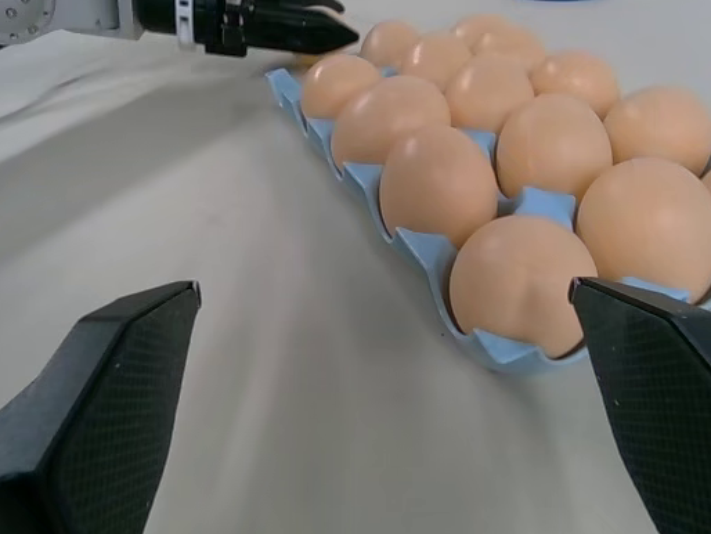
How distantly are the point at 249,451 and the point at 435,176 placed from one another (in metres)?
0.104

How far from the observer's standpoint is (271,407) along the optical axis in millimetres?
171

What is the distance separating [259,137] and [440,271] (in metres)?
0.191

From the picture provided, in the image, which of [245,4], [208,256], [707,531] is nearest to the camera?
[707,531]

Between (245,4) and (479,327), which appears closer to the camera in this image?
(479,327)

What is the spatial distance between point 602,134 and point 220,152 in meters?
0.198

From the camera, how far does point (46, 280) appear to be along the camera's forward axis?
0.741 ft

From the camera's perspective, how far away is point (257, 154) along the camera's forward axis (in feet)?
0.991

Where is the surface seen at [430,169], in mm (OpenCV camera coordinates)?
(25, -33, 181)

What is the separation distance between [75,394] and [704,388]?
0.246 ft

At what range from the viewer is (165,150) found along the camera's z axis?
31.1 cm

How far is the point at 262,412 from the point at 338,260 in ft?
0.254

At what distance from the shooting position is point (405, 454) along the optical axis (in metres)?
0.154

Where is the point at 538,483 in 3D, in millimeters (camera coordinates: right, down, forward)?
(48, 57, 143)

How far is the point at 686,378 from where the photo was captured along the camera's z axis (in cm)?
6.9

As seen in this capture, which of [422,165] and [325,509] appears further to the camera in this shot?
[422,165]

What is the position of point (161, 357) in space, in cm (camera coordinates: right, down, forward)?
(-3.0, 1.4, 8.5)

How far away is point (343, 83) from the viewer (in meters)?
0.252

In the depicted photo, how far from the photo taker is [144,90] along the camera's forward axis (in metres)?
0.383

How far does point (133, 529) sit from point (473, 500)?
0.094m

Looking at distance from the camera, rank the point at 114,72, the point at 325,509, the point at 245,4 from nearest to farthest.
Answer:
the point at 325,509
the point at 245,4
the point at 114,72

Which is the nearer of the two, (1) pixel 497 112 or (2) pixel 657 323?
(2) pixel 657 323

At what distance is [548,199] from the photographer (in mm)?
182
